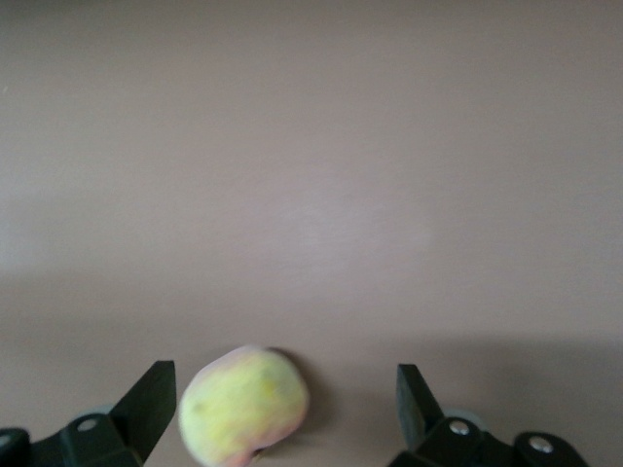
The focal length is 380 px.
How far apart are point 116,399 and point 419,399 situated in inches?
12.04

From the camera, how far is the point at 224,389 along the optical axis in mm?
248

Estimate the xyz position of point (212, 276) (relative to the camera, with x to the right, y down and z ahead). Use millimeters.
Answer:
(-85, 35, 314)

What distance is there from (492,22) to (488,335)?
0.740 feet

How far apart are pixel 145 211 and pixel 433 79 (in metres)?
0.268

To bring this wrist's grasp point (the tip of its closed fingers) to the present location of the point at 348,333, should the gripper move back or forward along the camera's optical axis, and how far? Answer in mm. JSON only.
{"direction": "forward", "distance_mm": 114}

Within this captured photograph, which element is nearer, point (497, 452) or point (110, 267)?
point (497, 452)

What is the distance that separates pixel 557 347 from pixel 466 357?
0.182ft

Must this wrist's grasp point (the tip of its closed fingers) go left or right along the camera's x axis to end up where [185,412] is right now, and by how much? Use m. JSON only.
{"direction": "left", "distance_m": 0.076}

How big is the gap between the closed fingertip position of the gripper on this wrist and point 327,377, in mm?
124

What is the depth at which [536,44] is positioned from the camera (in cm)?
26.5

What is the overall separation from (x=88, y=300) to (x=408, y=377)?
1.064 feet

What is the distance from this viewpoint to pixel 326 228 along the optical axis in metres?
0.292

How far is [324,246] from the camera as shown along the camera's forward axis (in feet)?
0.954

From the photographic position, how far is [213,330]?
30.8 cm

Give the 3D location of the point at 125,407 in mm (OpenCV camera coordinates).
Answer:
(-59, 54, 116)

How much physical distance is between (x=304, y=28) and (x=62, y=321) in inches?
13.62

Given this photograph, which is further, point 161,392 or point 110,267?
point 110,267

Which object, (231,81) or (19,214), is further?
(19,214)

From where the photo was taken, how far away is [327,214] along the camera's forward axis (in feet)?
0.962

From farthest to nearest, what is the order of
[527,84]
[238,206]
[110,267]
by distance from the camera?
[110,267] > [238,206] > [527,84]

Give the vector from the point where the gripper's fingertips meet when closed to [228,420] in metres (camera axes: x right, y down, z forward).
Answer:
(-0.044, 0.060, 0.077)

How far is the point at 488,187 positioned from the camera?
263mm

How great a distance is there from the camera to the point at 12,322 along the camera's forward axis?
369 millimetres

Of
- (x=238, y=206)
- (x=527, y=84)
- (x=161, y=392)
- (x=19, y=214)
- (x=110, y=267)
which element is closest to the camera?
(x=161, y=392)

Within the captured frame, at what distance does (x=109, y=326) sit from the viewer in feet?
1.106

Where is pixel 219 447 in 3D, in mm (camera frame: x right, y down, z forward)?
(-61, 137, 241)
